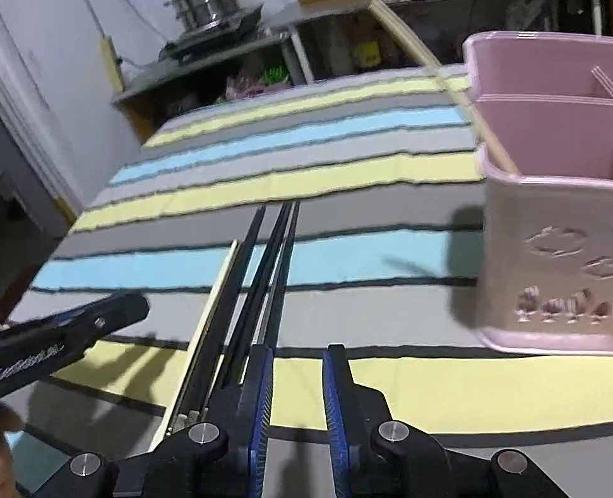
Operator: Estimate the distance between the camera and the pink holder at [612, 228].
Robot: Estimated at 11.8 cm.
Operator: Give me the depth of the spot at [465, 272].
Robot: The camera is 23.8 cm from the spot at [465, 272].
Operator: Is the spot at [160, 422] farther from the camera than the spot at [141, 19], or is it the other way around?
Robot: Farther: the spot at [141, 19]
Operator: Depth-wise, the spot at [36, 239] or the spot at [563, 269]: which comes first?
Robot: The spot at [563, 269] is in front.
